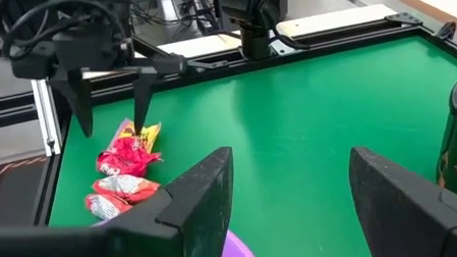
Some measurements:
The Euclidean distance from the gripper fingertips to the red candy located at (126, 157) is fifteen inches.
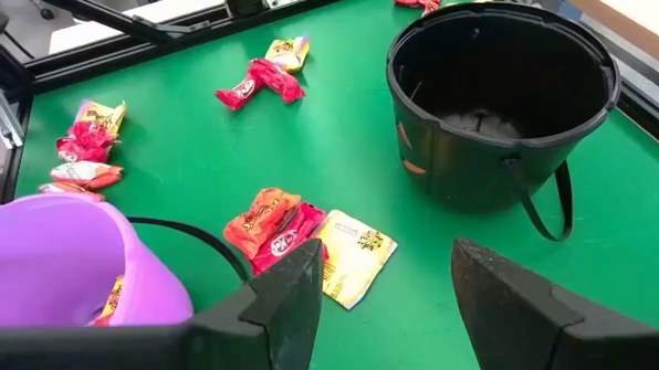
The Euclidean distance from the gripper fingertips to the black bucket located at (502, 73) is thirteen inches.
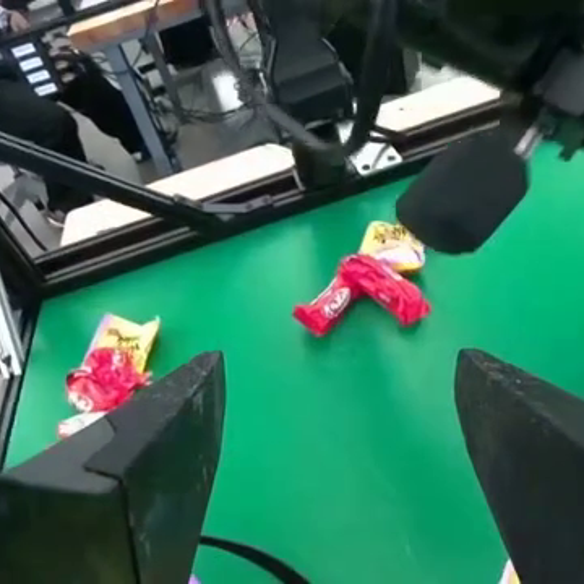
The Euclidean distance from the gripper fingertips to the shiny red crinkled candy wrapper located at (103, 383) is fifteen inches.
